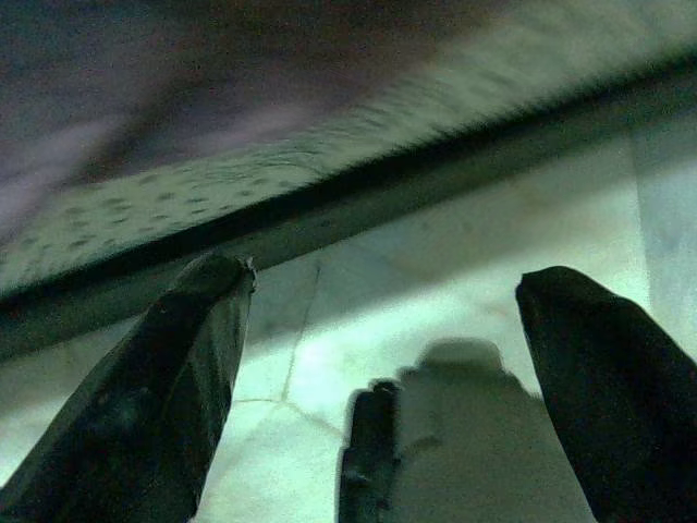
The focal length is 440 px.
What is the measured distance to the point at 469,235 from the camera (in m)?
0.493

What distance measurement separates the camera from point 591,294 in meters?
0.079

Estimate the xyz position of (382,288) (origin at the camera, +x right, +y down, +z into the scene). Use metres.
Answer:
(0.037, 0.032, 0.501)

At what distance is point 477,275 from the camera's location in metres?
0.490

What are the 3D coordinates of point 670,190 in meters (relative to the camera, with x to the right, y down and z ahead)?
(0.345, -0.075, 0.479)

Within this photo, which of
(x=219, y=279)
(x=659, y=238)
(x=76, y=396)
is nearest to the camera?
(x=76, y=396)

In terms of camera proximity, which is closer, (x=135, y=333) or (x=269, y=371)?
(x=135, y=333)

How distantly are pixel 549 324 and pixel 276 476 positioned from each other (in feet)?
1.588

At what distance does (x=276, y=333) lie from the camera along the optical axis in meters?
0.510

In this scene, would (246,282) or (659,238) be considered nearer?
(246,282)

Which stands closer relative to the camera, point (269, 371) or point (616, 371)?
point (616, 371)

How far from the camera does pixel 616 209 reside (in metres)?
0.483

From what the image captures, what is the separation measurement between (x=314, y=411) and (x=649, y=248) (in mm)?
405

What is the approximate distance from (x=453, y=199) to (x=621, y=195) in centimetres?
18.0

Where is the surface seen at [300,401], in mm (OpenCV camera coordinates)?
(-56, 160, 502)

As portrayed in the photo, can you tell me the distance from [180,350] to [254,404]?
475 millimetres

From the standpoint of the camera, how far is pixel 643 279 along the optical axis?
0.476 m

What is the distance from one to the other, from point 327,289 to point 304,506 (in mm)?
240

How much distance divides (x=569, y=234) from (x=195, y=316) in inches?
19.41

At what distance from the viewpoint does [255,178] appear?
8.68 inches

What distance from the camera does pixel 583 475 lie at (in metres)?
0.077

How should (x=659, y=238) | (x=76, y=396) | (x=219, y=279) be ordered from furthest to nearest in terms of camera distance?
(x=659, y=238) > (x=219, y=279) > (x=76, y=396)

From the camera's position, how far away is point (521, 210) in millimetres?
491
